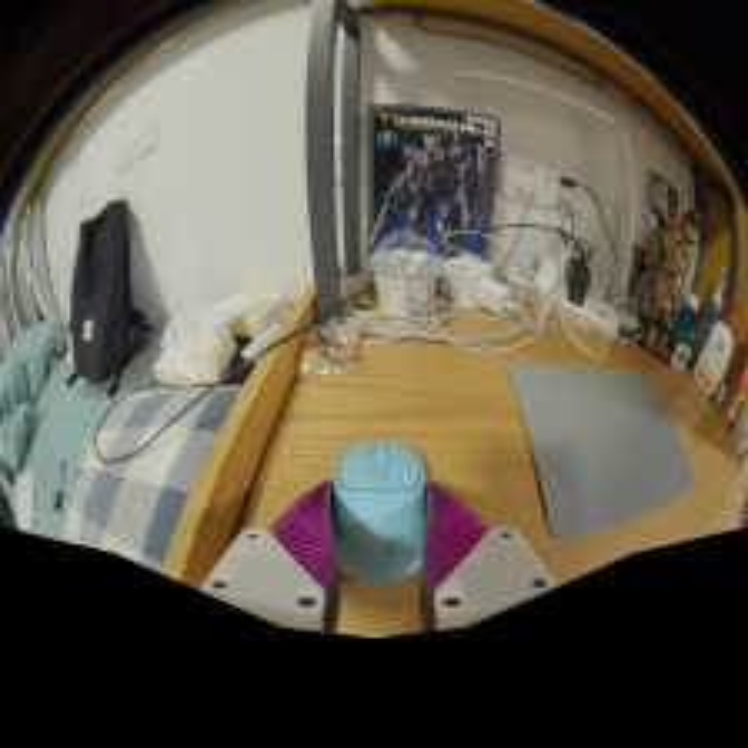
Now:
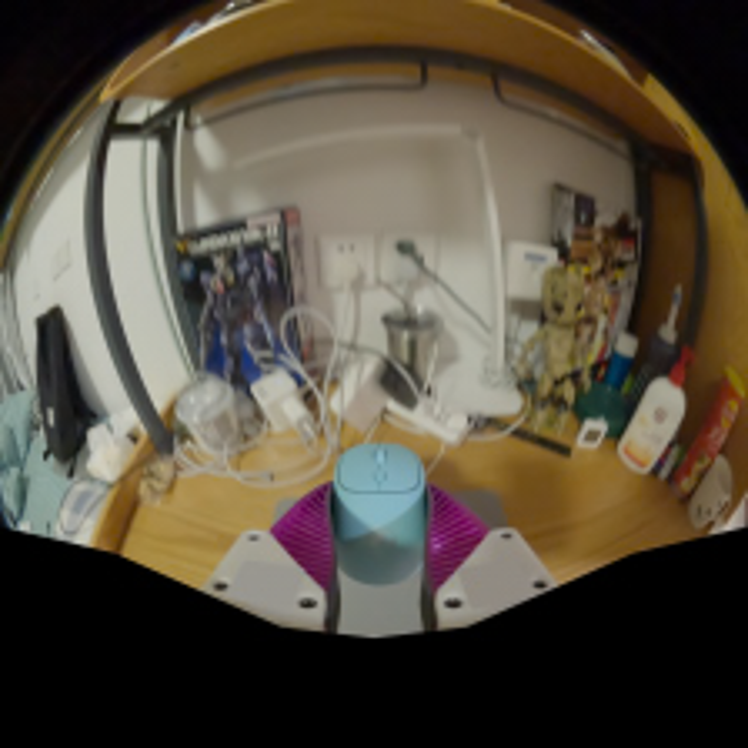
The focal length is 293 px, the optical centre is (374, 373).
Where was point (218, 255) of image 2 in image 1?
[430, 134]
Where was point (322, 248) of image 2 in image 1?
[505, 162]
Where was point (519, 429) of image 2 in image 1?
[639, 340]
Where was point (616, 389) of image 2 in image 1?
[685, 333]
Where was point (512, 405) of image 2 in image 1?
[632, 323]
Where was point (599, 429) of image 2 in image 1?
[685, 352]
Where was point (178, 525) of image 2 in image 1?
[390, 396]
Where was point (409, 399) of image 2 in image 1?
[582, 295]
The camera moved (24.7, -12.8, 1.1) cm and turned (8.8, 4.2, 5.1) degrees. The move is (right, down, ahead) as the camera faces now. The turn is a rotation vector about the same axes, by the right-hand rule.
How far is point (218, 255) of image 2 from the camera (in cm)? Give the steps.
Match in image 1: (430, 134)
Lens distortion: too large to triangulate
Depth ≈ 34.5 cm
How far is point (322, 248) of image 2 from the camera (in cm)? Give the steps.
Match in image 1: (505, 162)
Lens distortion: too large to triangulate
Depth ≈ 42.1 cm
